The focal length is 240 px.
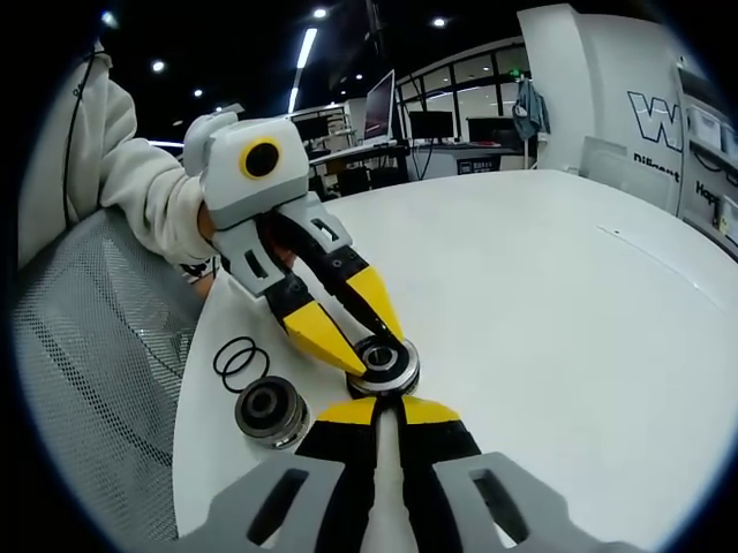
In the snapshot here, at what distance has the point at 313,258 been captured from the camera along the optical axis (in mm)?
154

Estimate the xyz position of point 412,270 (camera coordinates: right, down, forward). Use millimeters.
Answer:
(32, -13, 239)

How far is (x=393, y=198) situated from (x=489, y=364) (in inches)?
16.38

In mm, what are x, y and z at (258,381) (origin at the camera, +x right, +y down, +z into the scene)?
(-71, 58, 123)

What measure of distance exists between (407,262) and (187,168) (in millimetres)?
218

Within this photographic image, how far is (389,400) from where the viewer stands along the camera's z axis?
122mm

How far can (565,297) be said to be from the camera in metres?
0.167

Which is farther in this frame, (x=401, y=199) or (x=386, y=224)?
(x=401, y=199)

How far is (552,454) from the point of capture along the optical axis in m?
0.076

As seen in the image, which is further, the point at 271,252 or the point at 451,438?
the point at 271,252

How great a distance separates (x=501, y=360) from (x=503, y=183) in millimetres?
554

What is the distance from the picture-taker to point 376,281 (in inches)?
5.69

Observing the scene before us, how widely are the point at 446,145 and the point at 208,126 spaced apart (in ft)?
8.131

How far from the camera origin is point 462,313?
177mm

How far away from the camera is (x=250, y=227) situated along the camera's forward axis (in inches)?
5.76

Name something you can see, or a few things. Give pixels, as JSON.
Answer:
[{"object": "dark band", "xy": [398, 371]}]

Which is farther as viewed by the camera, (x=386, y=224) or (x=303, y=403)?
(x=386, y=224)

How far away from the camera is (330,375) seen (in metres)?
0.147
